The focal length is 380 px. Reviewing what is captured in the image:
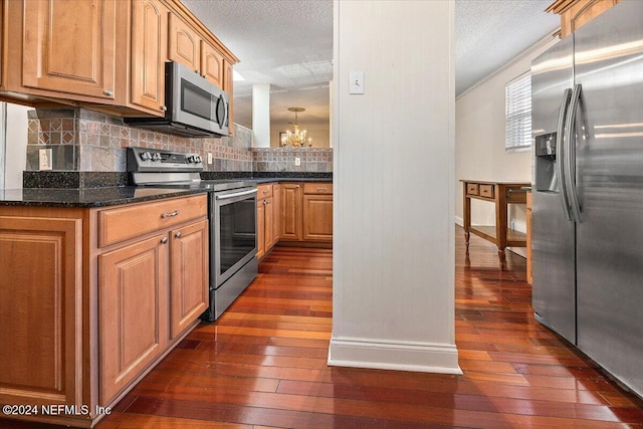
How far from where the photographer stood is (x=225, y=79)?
11.5 feet

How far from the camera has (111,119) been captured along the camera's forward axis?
2309mm

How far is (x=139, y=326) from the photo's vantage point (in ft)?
5.18

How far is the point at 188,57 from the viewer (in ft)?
9.02

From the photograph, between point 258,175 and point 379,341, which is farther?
point 258,175

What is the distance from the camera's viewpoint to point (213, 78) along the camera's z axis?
3.22 m

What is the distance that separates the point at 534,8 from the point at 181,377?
3912 mm

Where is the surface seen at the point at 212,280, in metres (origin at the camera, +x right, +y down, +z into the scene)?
(-0.68, 0.42, 2.36)

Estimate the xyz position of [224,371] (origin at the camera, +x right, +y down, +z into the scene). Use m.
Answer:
(-0.46, 0.75, 1.79)

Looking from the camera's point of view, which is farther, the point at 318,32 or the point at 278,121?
the point at 278,121

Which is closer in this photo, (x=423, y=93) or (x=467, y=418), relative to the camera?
(x=467, y=418)

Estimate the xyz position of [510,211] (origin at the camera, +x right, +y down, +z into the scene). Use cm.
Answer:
(241, -4, 478)

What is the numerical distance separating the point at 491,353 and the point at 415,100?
4.44 ft

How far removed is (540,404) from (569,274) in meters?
0.77

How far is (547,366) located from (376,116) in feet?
4.85

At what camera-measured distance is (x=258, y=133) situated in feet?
18.1

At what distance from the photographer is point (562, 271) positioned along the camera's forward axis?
2055 mm

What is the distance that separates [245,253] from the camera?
306 cm

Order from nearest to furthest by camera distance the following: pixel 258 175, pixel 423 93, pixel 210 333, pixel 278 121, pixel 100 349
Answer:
1. pixel 100 349
2. pixel 423 93
3. pixel 210 333
4. pixel 258 175
5. pixel 278 121

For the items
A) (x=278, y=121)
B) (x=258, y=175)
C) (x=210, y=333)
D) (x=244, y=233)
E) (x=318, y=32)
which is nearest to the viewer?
(x=210, y=333)

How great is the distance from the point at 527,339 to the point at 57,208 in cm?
236

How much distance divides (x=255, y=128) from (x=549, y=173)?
419 cm

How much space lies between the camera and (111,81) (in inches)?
76.6
